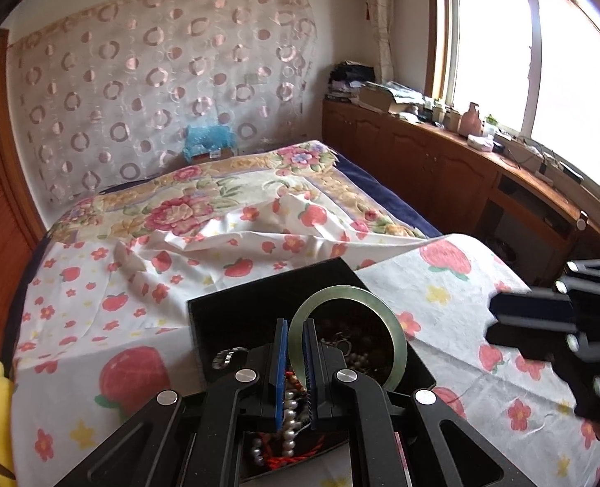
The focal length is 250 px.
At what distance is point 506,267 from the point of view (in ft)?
0.937

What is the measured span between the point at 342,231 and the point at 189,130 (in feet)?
5.075

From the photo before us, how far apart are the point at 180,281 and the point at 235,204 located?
1.280 feet

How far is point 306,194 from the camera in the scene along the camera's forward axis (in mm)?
980

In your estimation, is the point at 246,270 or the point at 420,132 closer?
the point at 246,270

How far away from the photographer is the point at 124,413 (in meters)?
0.134

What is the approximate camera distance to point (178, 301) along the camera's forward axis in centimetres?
50.2

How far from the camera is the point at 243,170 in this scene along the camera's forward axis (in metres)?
1.126

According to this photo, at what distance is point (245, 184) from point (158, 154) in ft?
3.452

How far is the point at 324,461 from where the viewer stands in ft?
0.413

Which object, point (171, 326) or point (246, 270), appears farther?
point (246, 270)

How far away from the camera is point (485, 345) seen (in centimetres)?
19.3

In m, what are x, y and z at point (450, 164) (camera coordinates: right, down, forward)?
(0.800, -0.436, 1.135)

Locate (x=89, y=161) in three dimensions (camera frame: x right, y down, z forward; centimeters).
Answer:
(-149.5, -62.9, 128.0)

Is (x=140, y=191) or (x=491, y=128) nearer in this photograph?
(x=140, y=191)

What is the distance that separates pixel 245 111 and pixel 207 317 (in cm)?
189.3

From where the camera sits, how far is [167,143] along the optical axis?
1.566 m
